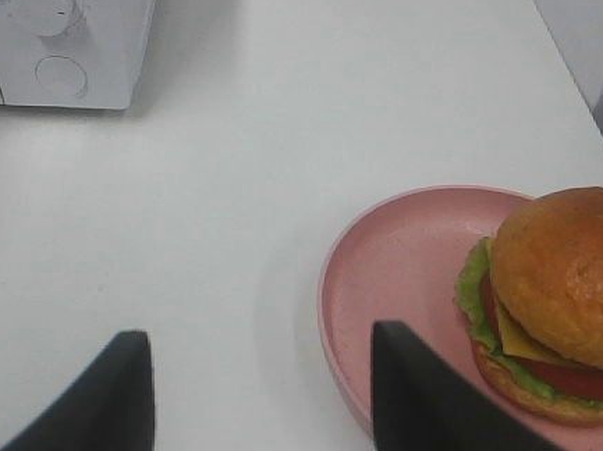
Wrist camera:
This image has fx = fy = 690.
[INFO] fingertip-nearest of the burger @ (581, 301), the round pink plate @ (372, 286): the burger
